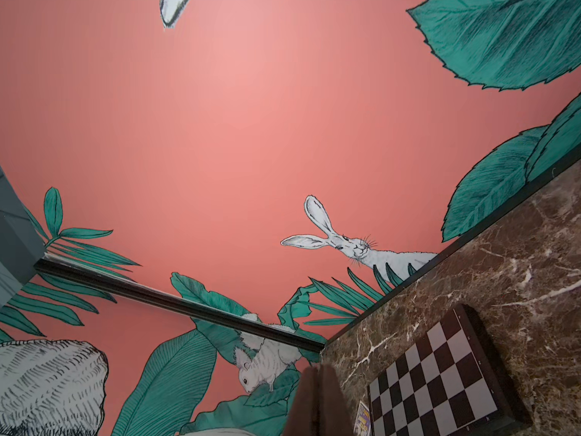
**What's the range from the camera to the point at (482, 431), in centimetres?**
about 27.1 cm

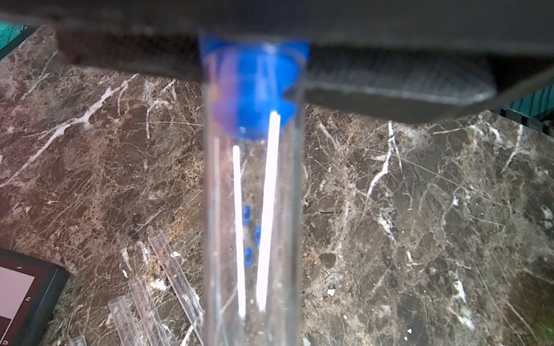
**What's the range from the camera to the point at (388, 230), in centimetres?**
about 35.6 cm

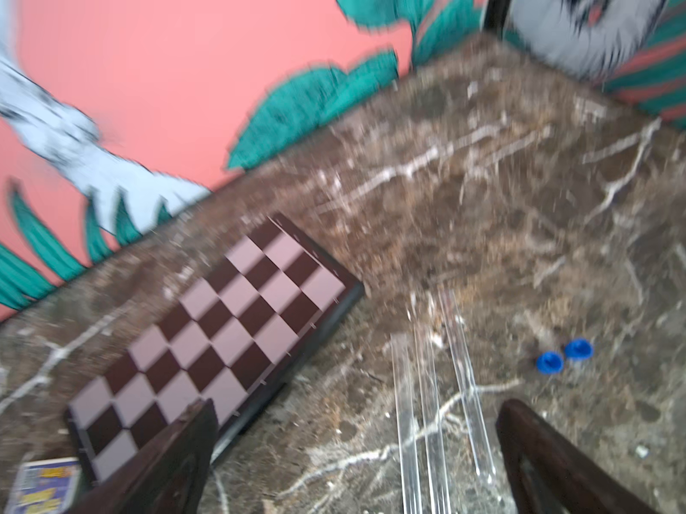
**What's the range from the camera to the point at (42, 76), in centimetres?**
about 28.4 cm

